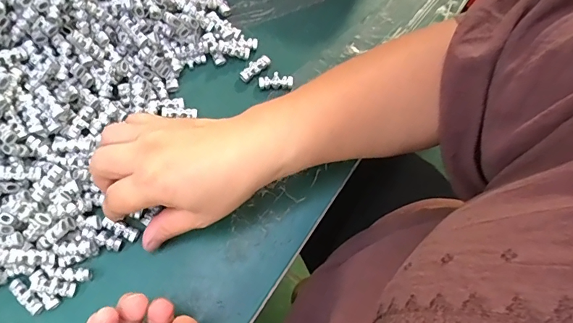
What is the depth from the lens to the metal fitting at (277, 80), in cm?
36.2
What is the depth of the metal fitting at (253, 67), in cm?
36.6
